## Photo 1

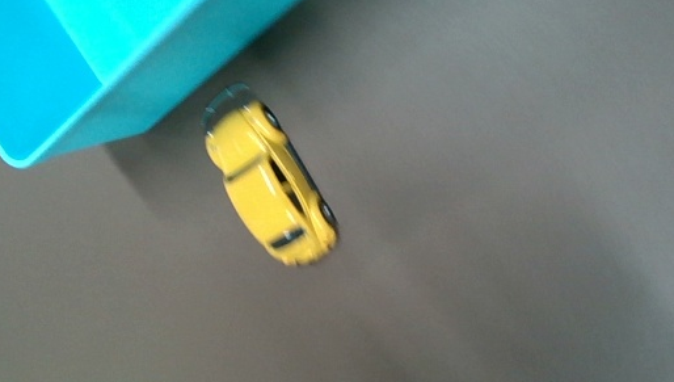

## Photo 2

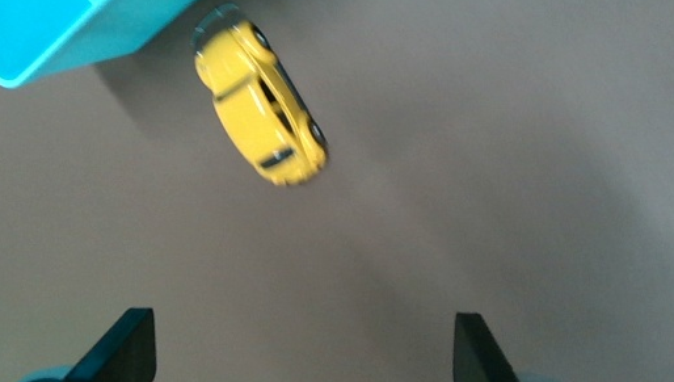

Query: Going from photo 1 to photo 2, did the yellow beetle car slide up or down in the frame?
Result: up
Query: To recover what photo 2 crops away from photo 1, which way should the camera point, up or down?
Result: up
